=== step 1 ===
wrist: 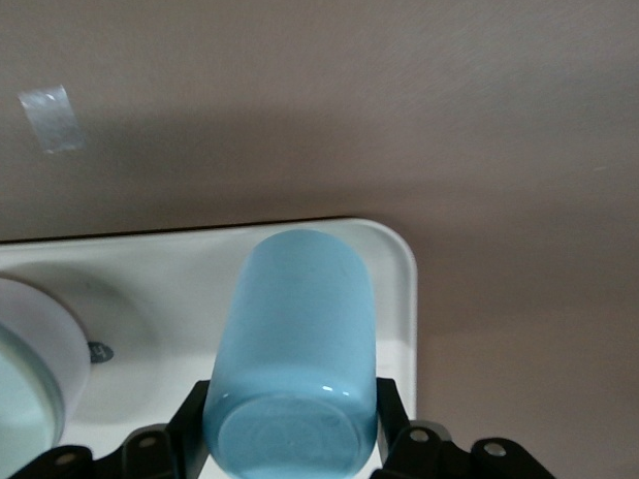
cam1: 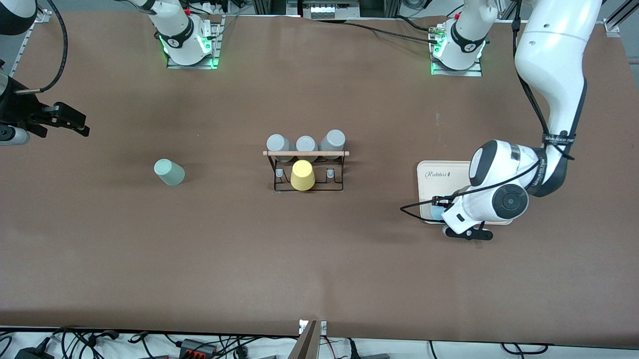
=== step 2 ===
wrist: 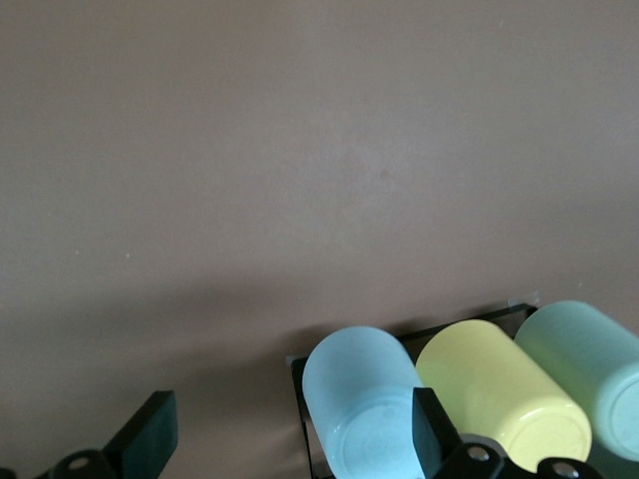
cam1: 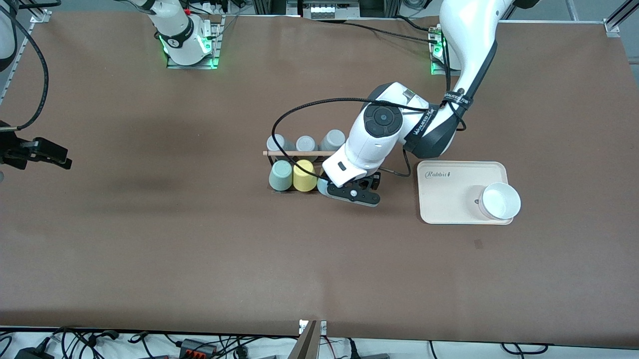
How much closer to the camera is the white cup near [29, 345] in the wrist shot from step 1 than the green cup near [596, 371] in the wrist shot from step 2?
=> 0.032 metres.
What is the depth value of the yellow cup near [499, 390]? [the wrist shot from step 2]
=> 0.206 metres.
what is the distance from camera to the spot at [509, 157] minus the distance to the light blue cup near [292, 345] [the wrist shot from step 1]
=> 0.091 metres.
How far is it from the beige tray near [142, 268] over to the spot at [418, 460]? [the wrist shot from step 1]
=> 0.189 metres.
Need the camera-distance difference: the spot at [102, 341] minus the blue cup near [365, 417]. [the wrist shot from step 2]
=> 0.132 metres.
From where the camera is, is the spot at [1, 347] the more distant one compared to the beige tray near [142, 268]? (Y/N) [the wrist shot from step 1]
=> N.
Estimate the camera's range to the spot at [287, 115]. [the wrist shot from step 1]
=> 0.208 metres.
